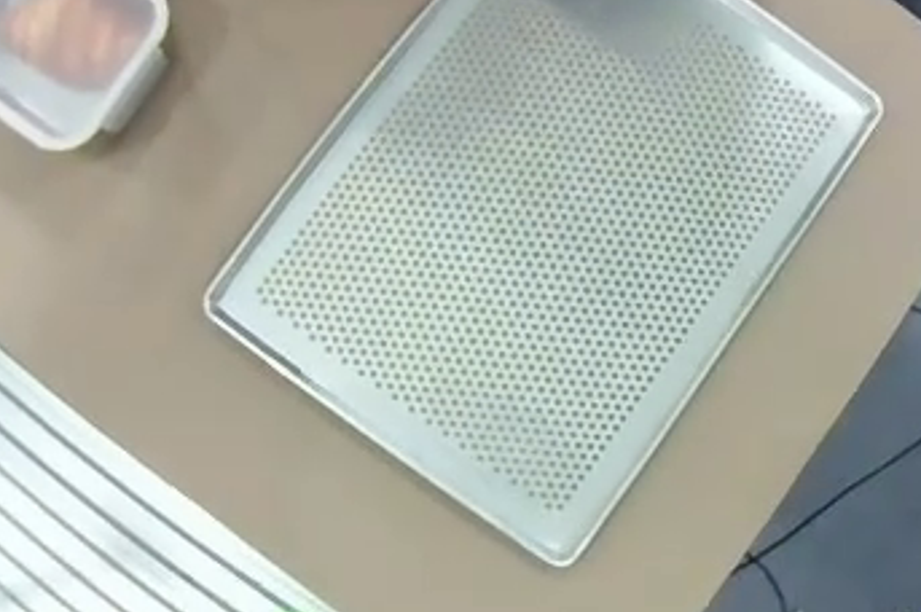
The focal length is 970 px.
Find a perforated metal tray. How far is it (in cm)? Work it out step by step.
Location: (527, 240)
Edges: (366, 82), (727, 339)
Size in pixels = sqrt((727 - 366)^2 + (339 - 82)^2) = 443 px
Real size ≈ 30.9 cm
Distance from the camera = focal length * real size / size in pixels = 970 * 30.9 / 443 = 67.7 cm
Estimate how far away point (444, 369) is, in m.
0.643
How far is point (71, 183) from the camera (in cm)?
62.4
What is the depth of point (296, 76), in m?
0.644
